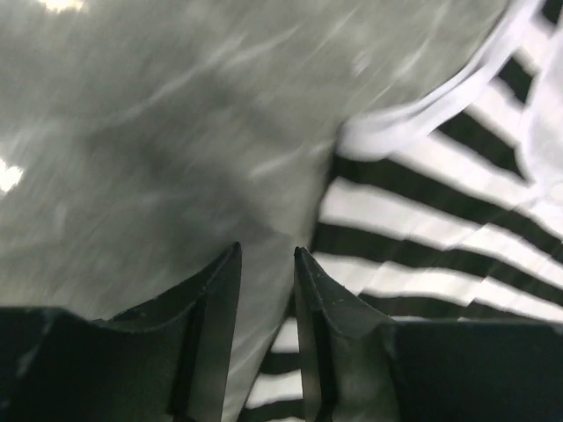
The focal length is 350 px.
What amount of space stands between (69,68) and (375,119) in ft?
0.401

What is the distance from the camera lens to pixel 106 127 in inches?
4.39

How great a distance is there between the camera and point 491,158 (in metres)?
0.212

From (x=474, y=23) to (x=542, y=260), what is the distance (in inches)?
9.26

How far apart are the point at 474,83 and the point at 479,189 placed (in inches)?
2.76

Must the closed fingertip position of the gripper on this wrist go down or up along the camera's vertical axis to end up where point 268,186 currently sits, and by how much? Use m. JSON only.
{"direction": "up", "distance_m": 0.029}

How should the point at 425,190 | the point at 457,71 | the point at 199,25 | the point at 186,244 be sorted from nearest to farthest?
the point at 199,25, the point at 186,244, the point at 457,71, the point at 425,190

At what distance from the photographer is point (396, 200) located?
187 millimetres

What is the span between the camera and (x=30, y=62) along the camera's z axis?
97 millimetres

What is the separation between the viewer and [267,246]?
15.9 centimetres

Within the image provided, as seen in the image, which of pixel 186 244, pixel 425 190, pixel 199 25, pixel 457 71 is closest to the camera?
pixel 199 25

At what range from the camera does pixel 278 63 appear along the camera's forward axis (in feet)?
0.426

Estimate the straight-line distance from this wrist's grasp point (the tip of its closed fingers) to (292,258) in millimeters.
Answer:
23

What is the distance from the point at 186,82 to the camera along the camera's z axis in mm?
117

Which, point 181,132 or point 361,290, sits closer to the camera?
point 181,132

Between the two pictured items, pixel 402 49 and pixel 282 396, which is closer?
pixel 402 49

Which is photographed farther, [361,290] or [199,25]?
[361,290]

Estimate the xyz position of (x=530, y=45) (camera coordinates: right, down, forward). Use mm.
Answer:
(139, -94, 190)

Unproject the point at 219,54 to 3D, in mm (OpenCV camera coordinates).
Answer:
(-21, -55, 119)

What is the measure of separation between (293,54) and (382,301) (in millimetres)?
155

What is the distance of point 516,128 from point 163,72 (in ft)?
0.696

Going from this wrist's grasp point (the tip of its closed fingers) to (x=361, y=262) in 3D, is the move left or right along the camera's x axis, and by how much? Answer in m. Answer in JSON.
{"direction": "right", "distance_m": 0.052}

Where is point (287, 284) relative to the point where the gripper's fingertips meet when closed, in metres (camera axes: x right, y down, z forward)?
(0.009, 0.018, 0.024)

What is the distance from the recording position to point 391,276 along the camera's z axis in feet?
0.691

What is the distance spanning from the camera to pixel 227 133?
131 millimetres

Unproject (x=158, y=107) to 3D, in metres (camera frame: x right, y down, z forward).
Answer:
(-0.041, -0.036, 0.117)

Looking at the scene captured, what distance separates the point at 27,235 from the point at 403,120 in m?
0.163
